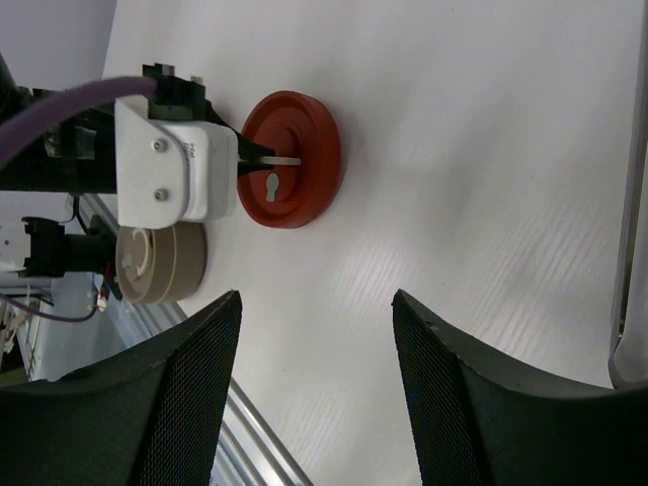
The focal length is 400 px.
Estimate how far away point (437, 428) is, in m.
0.091
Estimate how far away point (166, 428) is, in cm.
7.9
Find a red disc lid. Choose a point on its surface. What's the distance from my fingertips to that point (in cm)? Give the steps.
Where the fingertips would meet: pixel (314, 300), depth ≈ 14.9 cm
Red disc lid: pixel (289, 122), depth ≈ 33.2 cm
Ahead = object depth - fingertip depth = 33.2 - 14.9 = 18.3 cm
Right of the fingertips ≈ -2.5 cm
Down from the fingertips ≈ -12.4 cm
Straight-line distance = √(ahead² + right² + down²) = √(18.3² + (-2.5)² + (-12.4)²) = 22.2 cm
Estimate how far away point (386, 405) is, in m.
0.284
